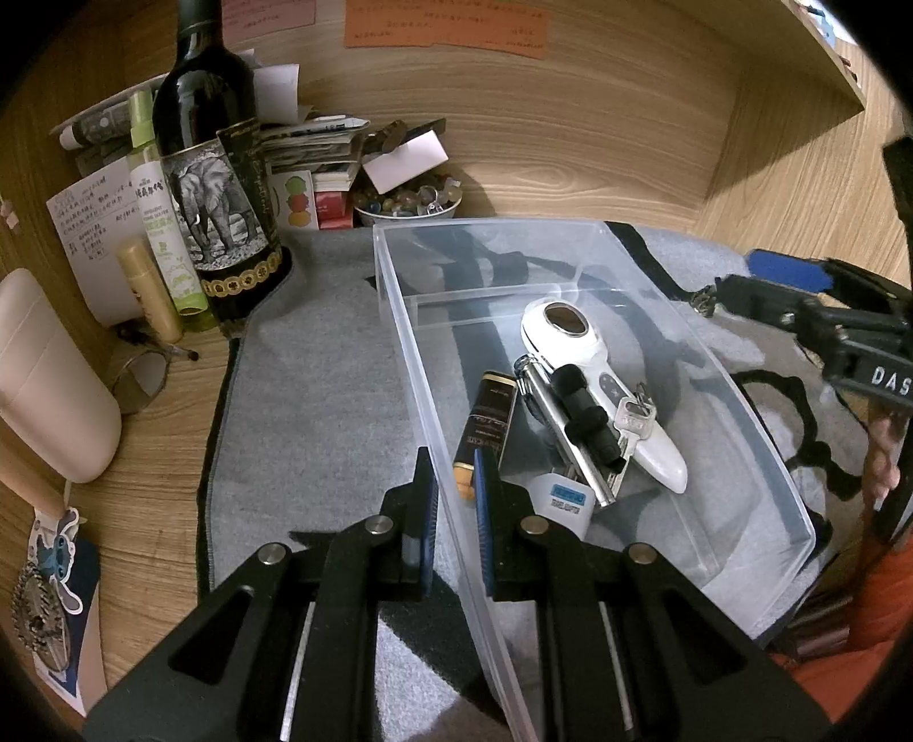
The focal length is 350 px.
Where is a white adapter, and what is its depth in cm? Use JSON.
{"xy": [561, 501], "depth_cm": 13.2}
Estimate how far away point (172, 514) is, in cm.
14.8
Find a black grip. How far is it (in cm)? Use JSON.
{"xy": [577, 423], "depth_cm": 17.6}
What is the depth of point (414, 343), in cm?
13.5
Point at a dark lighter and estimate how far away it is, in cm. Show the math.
Position in the image: (485, 423)
Edges: (464, 429), (505, 443)
Size in the image = √((505 − 464)² + (443 − 429)²) = 43 px
Physical size ≈ 2.3 cm
Depth = focal length × physical size ÷ size in the image = 350 × 2.3 ÷ 43 = 18.7 cm
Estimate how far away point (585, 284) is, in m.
0.266
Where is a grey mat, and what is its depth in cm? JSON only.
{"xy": [320, 377], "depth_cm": 21.2}
